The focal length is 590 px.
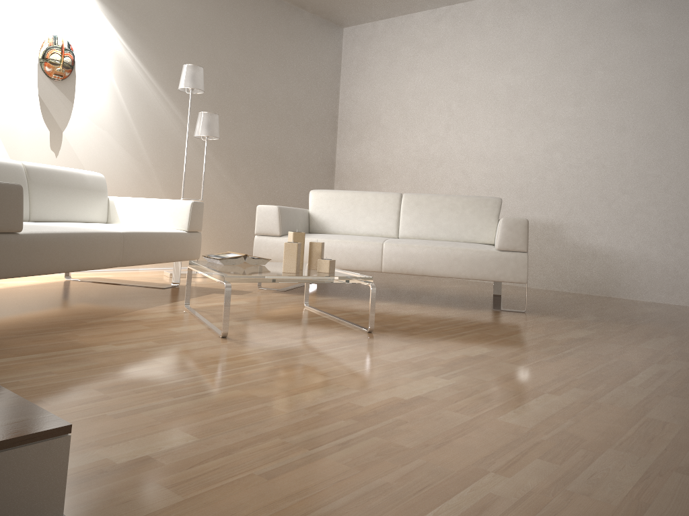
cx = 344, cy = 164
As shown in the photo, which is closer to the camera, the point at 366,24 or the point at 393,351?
the point at 393,351

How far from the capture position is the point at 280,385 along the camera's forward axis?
1750 millimetres

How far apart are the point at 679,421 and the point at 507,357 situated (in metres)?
0.76

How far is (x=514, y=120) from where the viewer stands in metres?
5.55

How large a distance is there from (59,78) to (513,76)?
12.9 ft

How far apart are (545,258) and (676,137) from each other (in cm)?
146

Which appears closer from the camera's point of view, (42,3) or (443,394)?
(443,394)

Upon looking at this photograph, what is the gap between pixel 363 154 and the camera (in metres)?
6.65

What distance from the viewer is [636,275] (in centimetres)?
474

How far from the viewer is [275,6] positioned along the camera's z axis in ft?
20.3

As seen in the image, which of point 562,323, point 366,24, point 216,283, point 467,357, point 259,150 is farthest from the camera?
point 366,24

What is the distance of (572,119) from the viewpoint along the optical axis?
205 inches

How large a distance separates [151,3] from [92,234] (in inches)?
109

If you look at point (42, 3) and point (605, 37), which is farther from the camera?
point (605, 37)

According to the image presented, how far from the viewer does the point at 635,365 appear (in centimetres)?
231

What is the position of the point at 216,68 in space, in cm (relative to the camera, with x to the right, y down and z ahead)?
(-121, -90, 556)

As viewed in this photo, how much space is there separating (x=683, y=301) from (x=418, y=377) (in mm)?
3508

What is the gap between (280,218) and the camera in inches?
155

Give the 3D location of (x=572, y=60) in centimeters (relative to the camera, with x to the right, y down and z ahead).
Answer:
(204, -92, 527)

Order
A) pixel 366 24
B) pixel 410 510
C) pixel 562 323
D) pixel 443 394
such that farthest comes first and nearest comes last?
pixel 366 24 > pixel 562 323 > pixel 443 394 > pixel 410 510

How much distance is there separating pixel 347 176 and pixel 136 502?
19.0 feet

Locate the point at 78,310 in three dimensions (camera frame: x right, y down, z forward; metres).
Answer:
(-1.29, 0.71, 2.85)

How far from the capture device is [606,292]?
4.87 metres
